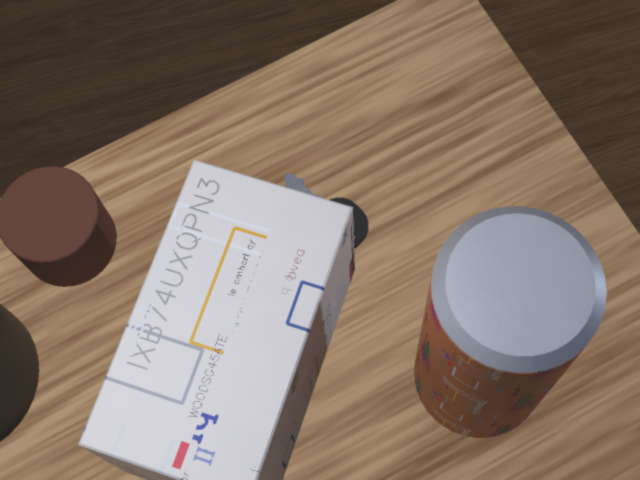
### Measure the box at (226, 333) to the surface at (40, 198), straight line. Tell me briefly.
11.7 cm or so.

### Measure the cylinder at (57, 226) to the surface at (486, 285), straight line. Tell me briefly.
19.8 cm or so.

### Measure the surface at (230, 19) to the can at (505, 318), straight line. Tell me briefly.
154.9 cm or so.

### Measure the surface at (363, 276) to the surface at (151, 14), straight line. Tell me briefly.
143.7 cm or so.

